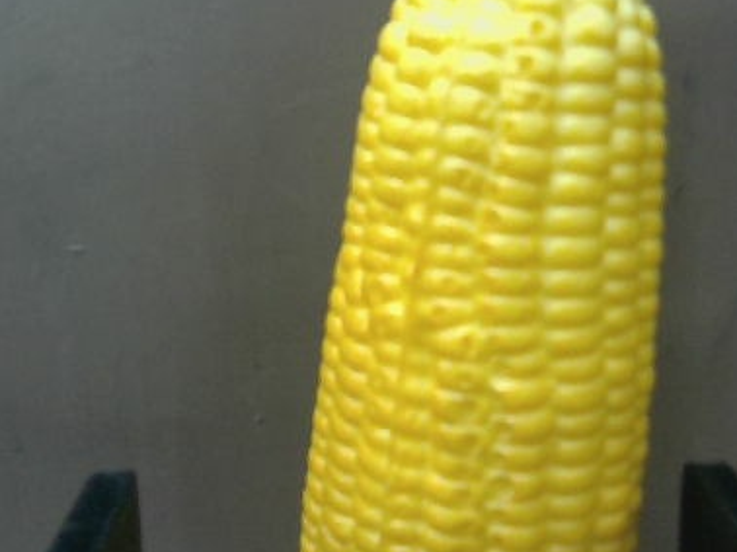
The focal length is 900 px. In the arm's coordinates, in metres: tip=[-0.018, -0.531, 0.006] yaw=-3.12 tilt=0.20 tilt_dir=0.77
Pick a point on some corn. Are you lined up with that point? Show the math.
Corn: at (480, 437)
Going straight down, the gripper lands at: (405, 467)
Gap right in the picture ≈ 0.013 m
Gap up in the picture ≈ 0.034 m
Picture right, in the arm's axes = (cos(yaw), sin(yaw)) = (cos(-3.12), sin(-3.12)) = (-1.000, -0.022)
Picture up, in the arm's axes = (-sin(yaw), cos(yaw)) = (0.022, -1.000)
Move = gap right × picture right + gap up × picture up = 0.013 × (-1.000, -0.022) + 0.034 × (0.022, -1.000) = (-0.012, -0.034) m
Target = tip + move = (-0.018, -0.531) + (-0.012, -0.034) = (-0.030, -0.565) m
Length of the move = √((-0.012)² + (-0.034)²) = 0.036 m
Lined up (within 0.02 m)? 0.036 ≥ 0.02, so no
